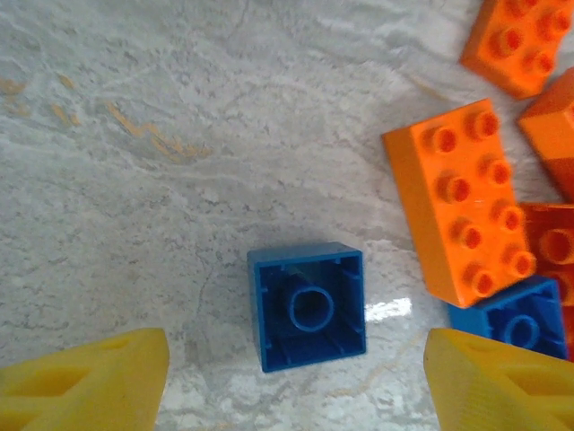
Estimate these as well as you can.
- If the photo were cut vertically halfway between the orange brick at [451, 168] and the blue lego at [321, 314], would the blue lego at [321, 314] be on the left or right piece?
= left
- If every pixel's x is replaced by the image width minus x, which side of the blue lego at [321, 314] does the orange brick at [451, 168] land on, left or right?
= left
